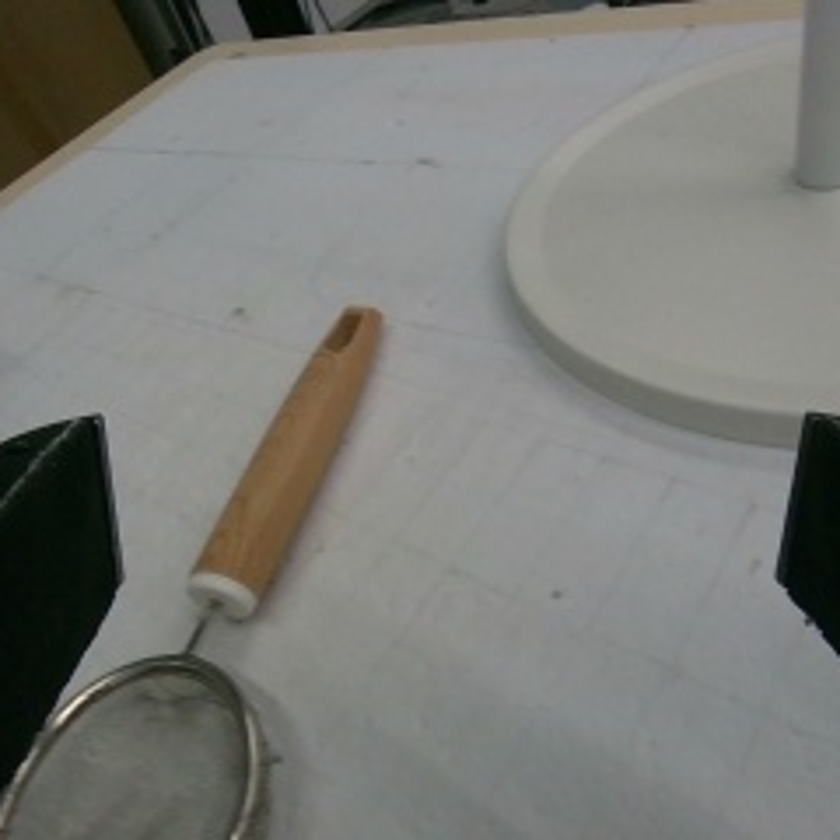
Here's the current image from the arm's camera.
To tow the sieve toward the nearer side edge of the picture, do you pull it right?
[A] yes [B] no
B

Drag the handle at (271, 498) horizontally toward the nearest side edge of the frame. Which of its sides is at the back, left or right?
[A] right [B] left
A

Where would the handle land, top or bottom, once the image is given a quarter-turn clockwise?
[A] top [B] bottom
A

